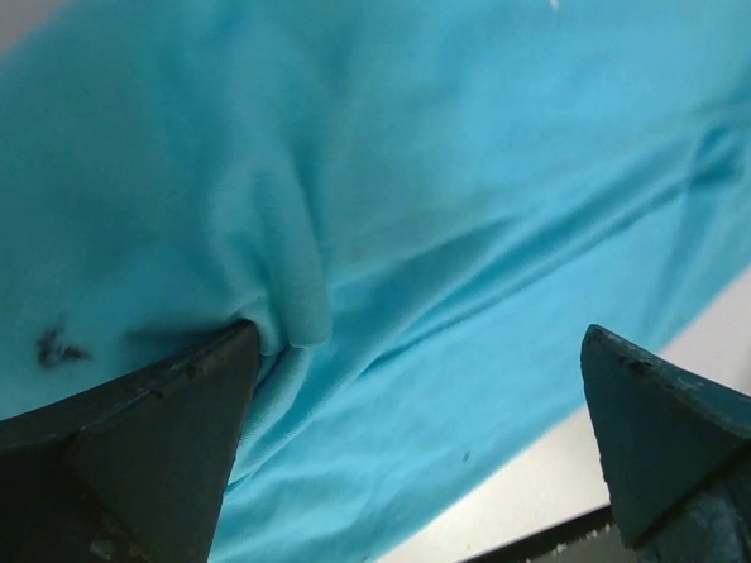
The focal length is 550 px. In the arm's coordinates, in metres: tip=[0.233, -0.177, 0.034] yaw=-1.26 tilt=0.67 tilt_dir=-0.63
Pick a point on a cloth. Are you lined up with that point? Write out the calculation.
Cloth: pixel (439, 209)
Going straight down, the gripper lands at: (371, 293)
Error right in the picture ≈ 0.023 m
Error up in the picture ≈ 0.024 m
Picture right, in the arm's axes = (cos(yaw), sin(yaw)) = (cos(-1.26), sin(-1.26)) = (0.306, -0.952)
Picture up, in the arm's axes = (-sin(yaw), cos(yaw)) = (0.952, 0.306)
Move = error right × picture right + error up × picture up = 0.023 × (0.306, -0.952) + 0.024 × (0.952, 0.306) = (0.030, -0.015) m
Goal = tip + move = (0.233, -0.177) + (0.030, -0.015) = (0.263, -0.192) m
Distance to move = √(0.030² + (-0.015)²) = 0.034 m
Lined up (within 0.02 m)? 0.034 ≥ 0.02, so no
